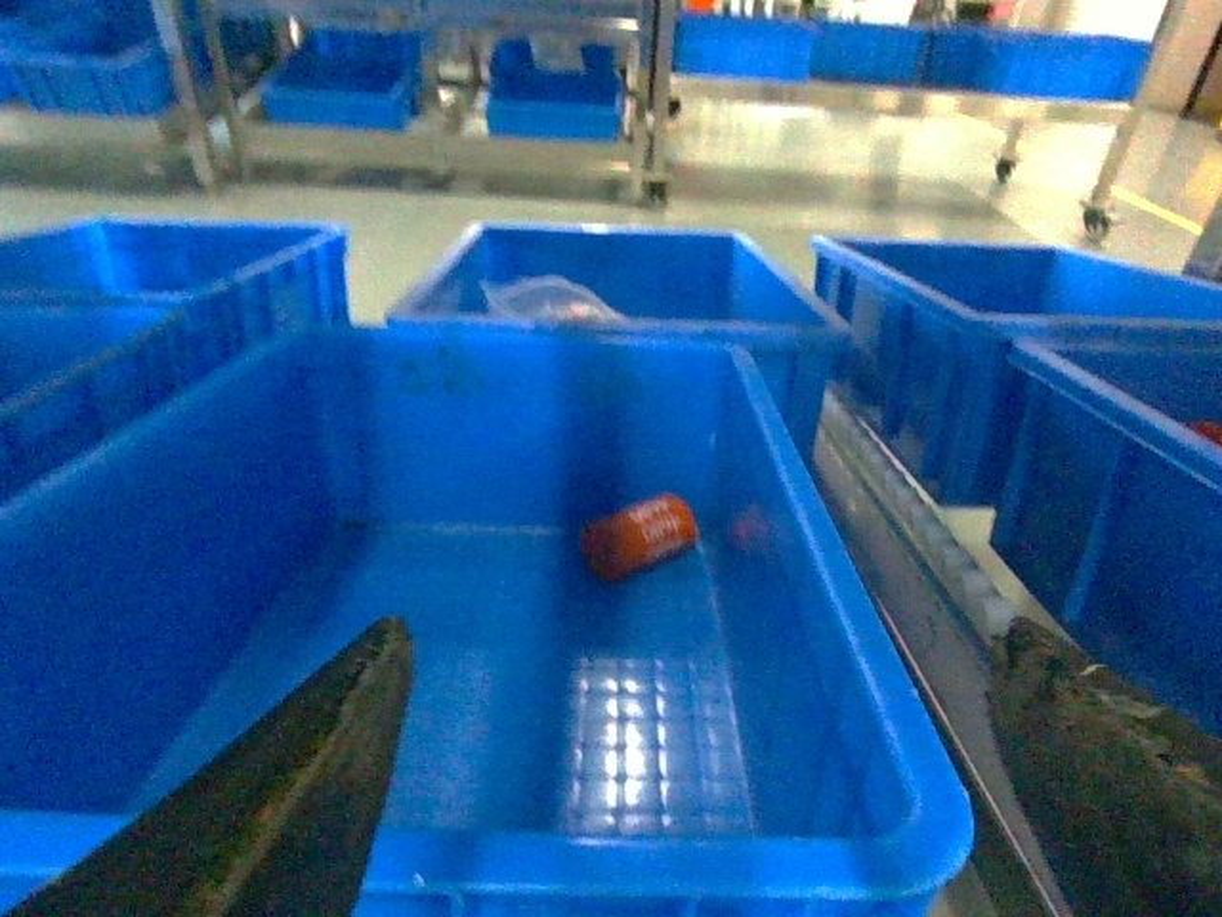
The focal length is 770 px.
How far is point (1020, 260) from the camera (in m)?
1.002
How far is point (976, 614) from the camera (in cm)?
56.6
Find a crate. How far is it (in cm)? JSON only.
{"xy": [760, 306], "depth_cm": 83.0}
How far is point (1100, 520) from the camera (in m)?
0.483
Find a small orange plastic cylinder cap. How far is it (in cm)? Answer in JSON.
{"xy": [655, 530], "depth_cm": 54.6}
